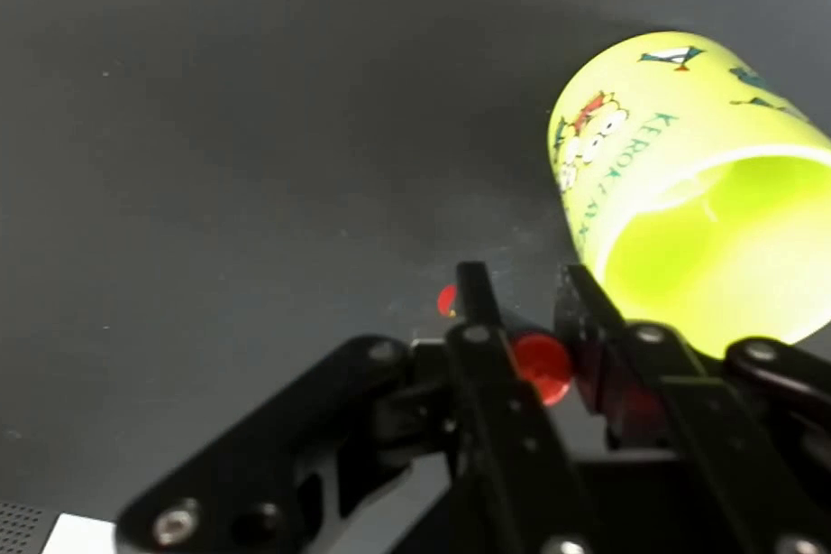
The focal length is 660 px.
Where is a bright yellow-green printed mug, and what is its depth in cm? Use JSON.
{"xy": [659, 116], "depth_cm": 21.4}
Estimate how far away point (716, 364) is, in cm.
12.6
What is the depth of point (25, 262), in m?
0.34
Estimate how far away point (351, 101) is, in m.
0.28
